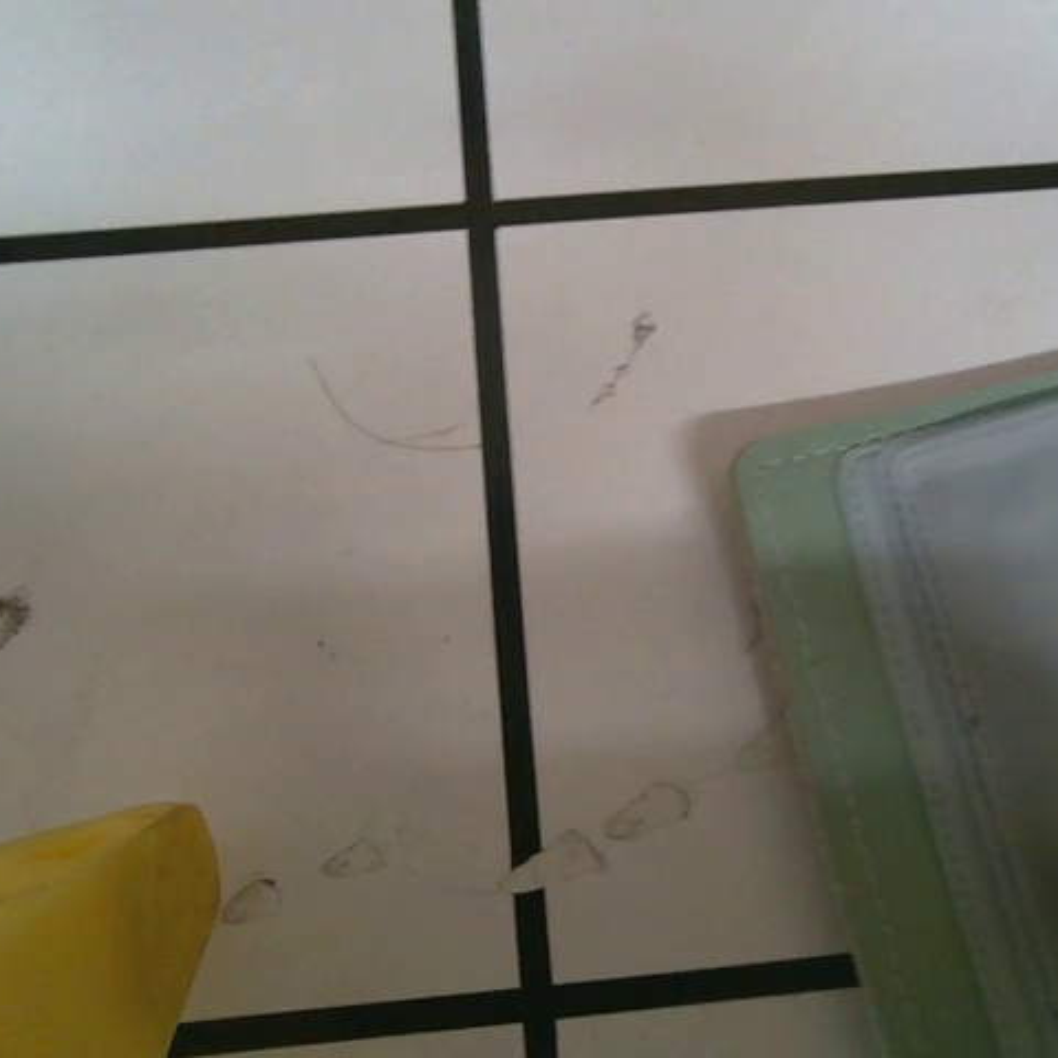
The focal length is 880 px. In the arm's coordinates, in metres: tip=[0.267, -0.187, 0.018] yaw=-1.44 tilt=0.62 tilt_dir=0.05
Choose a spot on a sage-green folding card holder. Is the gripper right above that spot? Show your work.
Sage-green folding card holder: at (1048, 594)
Going straight down, the gripper lands at: (637, 830)
Offset right in the picture: about 0.051 m
Offset up in the picture: about 0.029 m
Picture right, in the arm's axes = (cos(yaw), sin(yaw)) = (cos(-1.44), sin(-1.44)) = (0.130, -0.991)
Picture up, in the arm's axes = (-sin(yaw), cos(yaw)) = (0.991, 0.130)
Move = offset right * picture right + offset up * picture up = 0.051 * (0.130, -0.991) + 0.029 * (0.991, 0.130) = (0.035, -0.047) m
Target = tip + move = (0.267, -0.187) + (0.035, -0.047) = (0.302, -0.234) m
Length of the move = sqrt(0.035^2 + (-0.047)^2) = 0.059 m
Lined up (within 0.02 m)? 0.059 >= 0.02, so no
